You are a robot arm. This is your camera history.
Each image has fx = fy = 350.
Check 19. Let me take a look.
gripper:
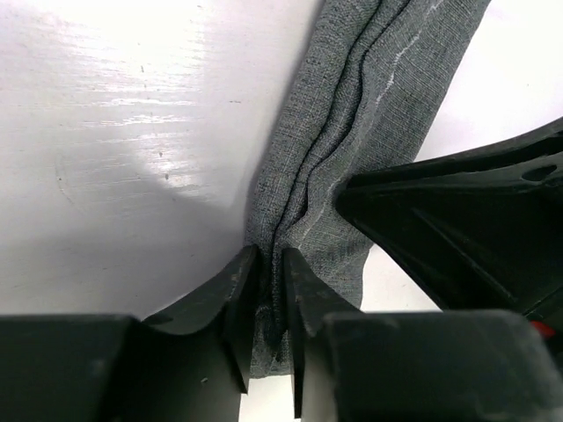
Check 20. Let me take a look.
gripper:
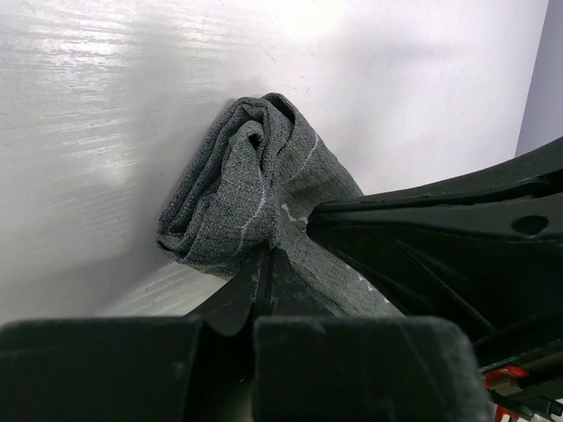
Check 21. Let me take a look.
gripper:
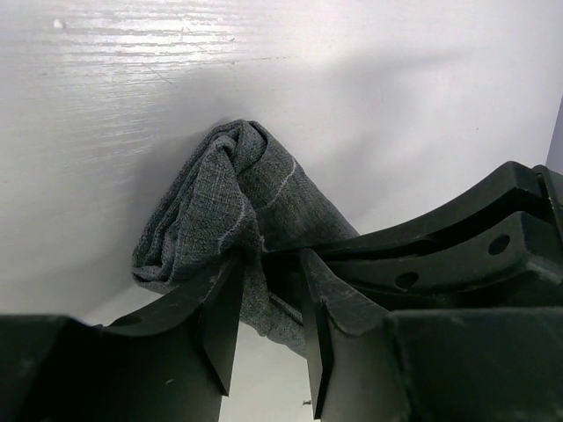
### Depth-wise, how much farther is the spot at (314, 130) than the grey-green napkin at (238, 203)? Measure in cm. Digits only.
5.6

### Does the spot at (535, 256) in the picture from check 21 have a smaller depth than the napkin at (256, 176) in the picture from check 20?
yes

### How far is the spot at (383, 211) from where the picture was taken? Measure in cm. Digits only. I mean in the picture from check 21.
26.1

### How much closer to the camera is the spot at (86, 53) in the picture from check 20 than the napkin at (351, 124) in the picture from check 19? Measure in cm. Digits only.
4.1

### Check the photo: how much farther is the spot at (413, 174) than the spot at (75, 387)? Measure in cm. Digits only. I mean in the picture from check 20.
27.9

